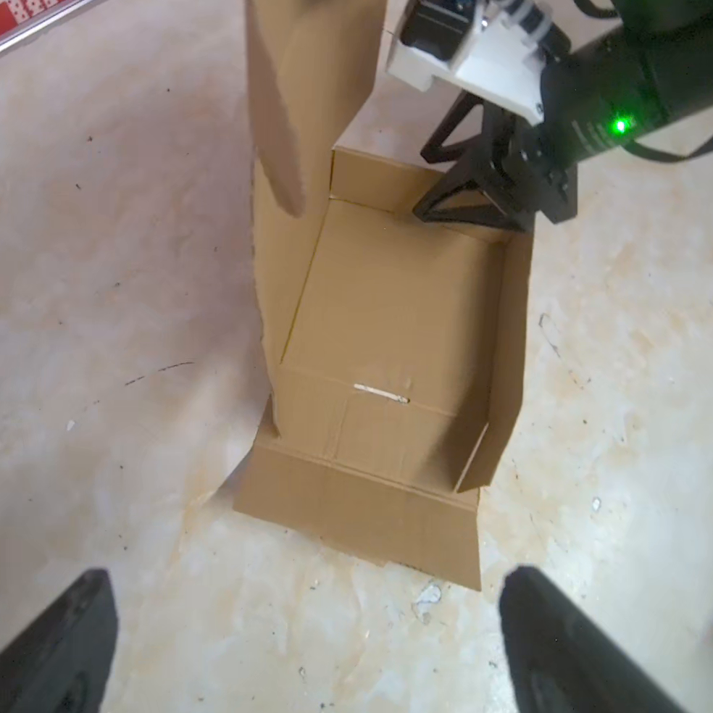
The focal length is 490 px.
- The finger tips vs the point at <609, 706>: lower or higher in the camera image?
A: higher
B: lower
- A
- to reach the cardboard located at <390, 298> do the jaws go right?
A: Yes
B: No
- A
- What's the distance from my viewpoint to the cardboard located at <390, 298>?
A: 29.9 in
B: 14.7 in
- B
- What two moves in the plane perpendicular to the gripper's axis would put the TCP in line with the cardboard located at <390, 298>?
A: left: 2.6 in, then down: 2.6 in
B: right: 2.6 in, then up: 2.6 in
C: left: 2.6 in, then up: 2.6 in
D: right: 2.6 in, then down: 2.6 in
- D
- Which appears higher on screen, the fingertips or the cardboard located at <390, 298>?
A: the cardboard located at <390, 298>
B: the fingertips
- A
